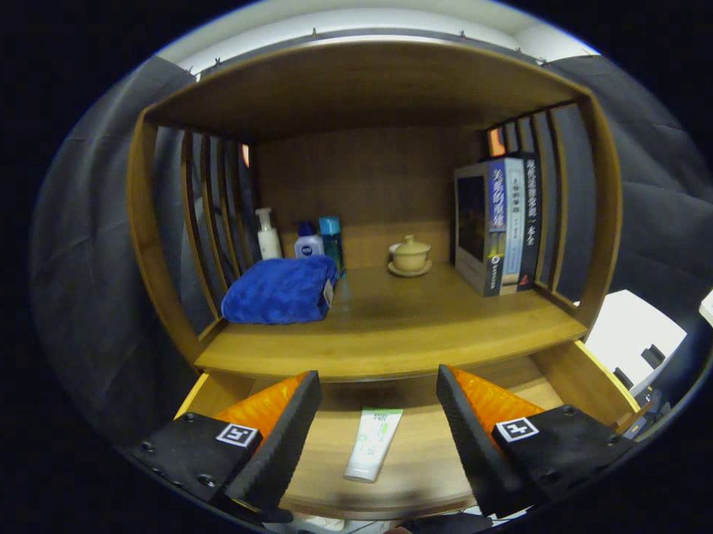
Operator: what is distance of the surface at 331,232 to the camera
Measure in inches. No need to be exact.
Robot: 19
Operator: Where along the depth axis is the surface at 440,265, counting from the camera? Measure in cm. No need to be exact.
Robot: 55
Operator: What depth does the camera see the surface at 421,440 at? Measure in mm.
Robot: 230
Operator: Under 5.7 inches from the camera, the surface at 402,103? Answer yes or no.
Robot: No.
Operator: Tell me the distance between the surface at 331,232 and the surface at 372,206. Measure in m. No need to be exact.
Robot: 0.13
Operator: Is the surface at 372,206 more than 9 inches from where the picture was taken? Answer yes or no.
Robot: Yes.
